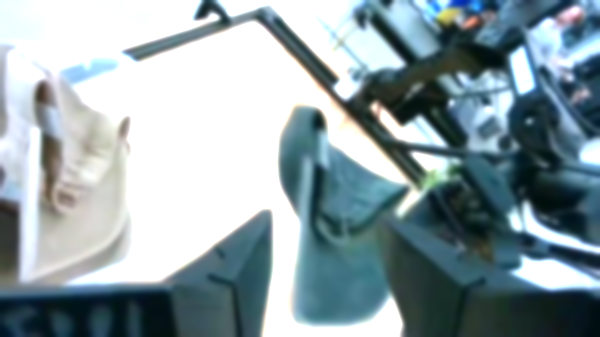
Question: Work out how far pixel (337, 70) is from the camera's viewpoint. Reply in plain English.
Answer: Pixel (337, 70) sits about 103.5 centimeters away.

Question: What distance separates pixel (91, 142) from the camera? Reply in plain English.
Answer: 37.4 centimeters or so.

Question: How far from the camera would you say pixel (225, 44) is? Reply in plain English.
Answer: Depth: 78.2 centimeters.

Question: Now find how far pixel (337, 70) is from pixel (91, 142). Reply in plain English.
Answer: Just about 82.4 centimeters.

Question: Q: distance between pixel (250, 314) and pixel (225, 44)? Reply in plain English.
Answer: It's about 81.7 centimeters.

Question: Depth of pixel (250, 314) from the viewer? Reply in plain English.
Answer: Looks like 7.4 centimeters.

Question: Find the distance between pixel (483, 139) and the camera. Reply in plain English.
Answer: Around 129.9 centimeters.

